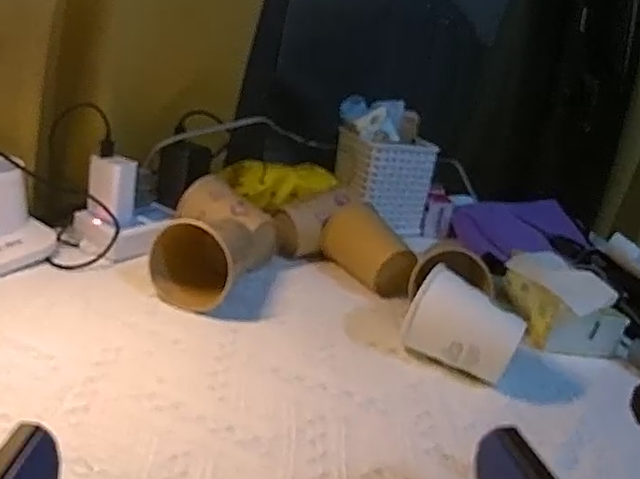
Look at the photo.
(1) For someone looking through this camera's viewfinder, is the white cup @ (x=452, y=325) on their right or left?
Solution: right
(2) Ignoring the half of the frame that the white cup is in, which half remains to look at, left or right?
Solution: left
